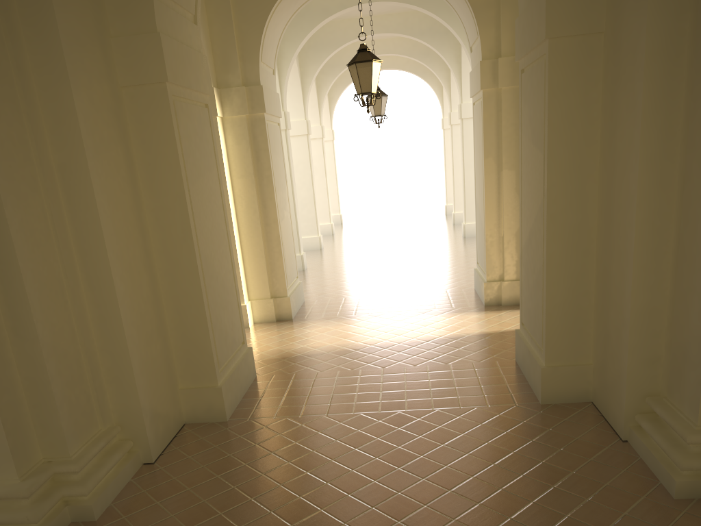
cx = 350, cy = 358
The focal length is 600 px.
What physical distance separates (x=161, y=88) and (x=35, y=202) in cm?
178

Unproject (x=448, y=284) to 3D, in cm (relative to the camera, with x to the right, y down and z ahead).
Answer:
(209, -158, 1275)

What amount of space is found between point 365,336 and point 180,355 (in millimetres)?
3627

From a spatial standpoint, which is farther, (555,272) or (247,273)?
(247,273)

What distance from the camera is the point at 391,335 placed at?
951 centimetres

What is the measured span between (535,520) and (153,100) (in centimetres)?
518

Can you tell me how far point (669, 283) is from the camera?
506cm

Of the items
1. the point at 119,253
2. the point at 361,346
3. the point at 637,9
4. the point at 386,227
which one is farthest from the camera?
the point at 386,227

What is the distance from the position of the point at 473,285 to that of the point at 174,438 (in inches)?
305

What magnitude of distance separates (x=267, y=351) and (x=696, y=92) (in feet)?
21.4

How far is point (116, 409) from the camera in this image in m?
5.85

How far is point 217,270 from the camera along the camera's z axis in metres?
7.00

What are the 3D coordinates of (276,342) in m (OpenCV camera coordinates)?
(-1.20, -0.26, 9.74)

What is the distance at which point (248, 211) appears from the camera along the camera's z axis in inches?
413

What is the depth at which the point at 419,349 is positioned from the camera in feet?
28.6

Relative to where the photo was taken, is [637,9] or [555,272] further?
[555,272]

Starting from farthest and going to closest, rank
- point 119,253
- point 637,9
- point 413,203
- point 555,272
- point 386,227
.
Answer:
point 413,203 → point 386,227 → point 555,272 → point 119,253 → point 637,9

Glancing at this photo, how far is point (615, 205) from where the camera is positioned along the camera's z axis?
5.37 meters

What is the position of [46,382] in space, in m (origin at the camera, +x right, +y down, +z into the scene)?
(-2.51, 0.20, 4.96)

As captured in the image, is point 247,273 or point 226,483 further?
point 247,273

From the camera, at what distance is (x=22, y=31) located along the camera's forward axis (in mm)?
4811

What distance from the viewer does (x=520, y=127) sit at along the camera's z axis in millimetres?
6897

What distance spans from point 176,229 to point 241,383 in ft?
7.00
